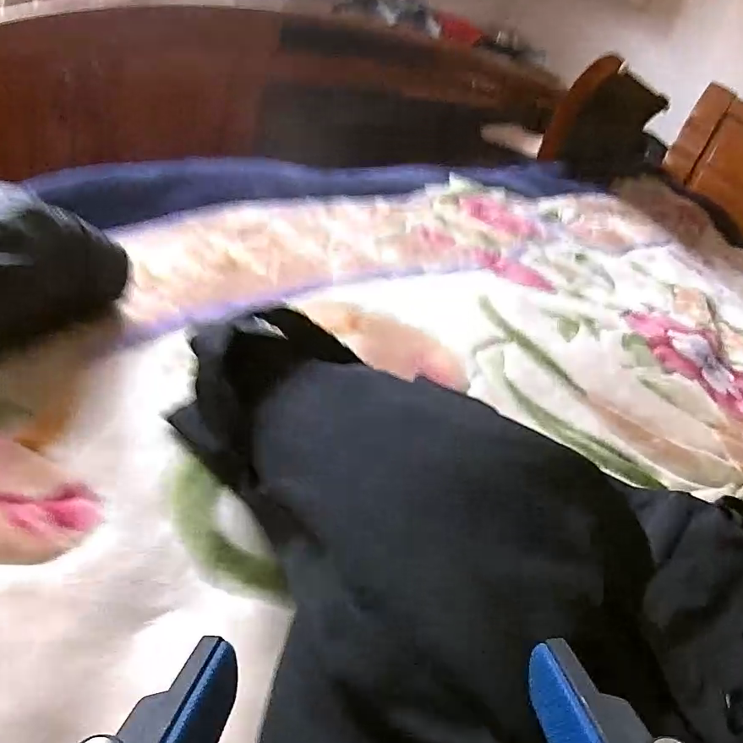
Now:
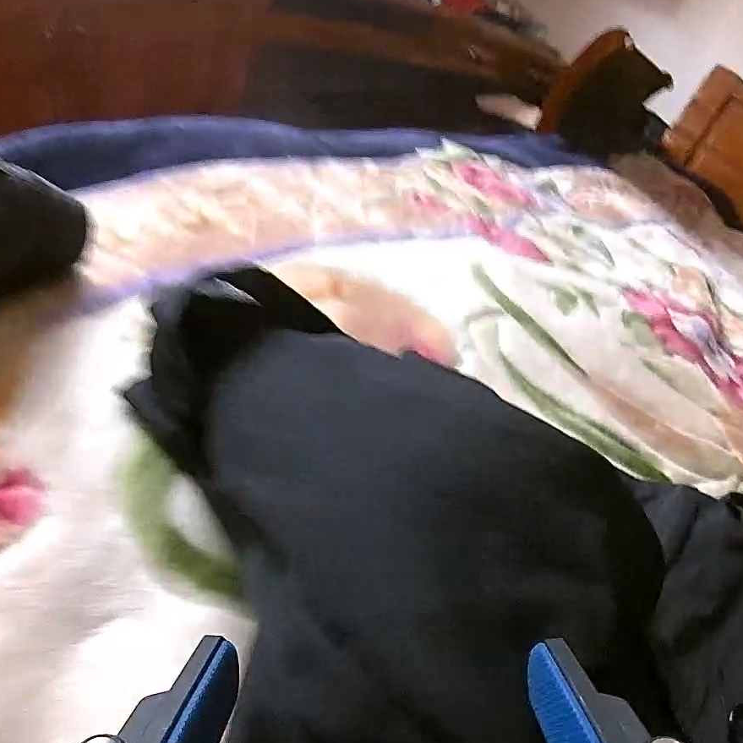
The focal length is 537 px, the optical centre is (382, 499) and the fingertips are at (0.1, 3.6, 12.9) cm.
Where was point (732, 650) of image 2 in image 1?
[727, 642]
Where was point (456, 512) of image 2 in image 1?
[464, 505]
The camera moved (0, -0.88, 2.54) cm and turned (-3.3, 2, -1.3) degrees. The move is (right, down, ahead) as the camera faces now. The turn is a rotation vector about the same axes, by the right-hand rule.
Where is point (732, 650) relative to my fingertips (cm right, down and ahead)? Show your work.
In image 1: (727, 642)
Lens distortion: significant, but it mostly cancels in the depth
Without the rotation = (727, 642) rotated by (3.3, -2, 1.3) degrees = (694, 614)
Disparity in x = 694 − 732 = -38 px
Pixels from centre = 694 − 382 = 312 px
Depth = (focal length × move right − pixels from centre × move ahead) / disparity = (537 × 0 − 312 × 2.54) / (-38) = (0 − 792.48) / (-38) = -792.48 / (-38) = 20.9 cm
Right of the camera ≈ 16.7 cm
Down from the camera ≈ 7.2 cm
From the fingertips = (right, down, depth) − fingertips = (16.7, 7.2, 20.9) − (0.1, 3.6, 12.9) = (16.6, 3.6, 8.0) cm
Would the fingertips close on that exact spot? no
